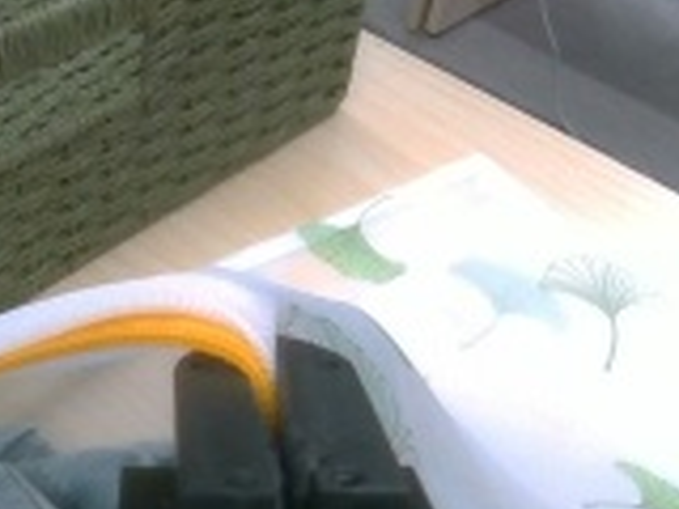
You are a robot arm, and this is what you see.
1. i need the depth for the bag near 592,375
39.8 cm
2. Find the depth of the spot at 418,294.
41.4 cm
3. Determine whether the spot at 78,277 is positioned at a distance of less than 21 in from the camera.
yes
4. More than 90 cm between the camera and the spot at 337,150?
no
